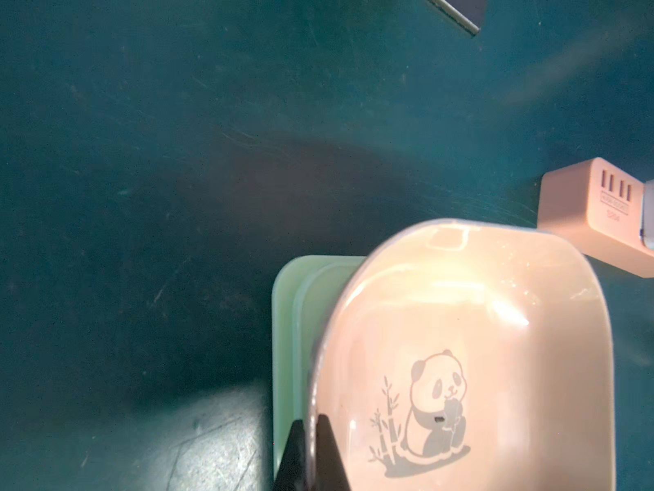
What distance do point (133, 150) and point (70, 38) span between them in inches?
1.91

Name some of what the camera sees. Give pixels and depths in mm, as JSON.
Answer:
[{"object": "panda-print tray", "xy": [474, 332], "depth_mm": 149}]

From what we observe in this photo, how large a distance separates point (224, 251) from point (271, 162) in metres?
0.05

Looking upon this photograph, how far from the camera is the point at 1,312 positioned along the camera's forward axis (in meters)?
0.10

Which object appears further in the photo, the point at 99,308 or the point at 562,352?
the point at 562,352

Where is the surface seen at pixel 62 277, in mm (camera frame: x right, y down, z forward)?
(-111, 12, 107)

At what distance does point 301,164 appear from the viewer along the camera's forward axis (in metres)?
0.15

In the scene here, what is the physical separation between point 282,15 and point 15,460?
22.6cm

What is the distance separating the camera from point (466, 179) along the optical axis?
0.637ft

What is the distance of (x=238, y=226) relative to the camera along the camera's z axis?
0.444ft

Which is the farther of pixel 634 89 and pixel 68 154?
pixel 634 89

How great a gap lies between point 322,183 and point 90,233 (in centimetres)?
11.1

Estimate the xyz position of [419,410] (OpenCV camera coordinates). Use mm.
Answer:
(47, 79, 138)

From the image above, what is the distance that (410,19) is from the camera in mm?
187

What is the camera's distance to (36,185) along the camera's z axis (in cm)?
10.7

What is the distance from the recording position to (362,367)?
4.98 inches

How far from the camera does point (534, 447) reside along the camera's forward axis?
0.462 feet

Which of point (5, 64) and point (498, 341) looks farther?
point (498, 341)
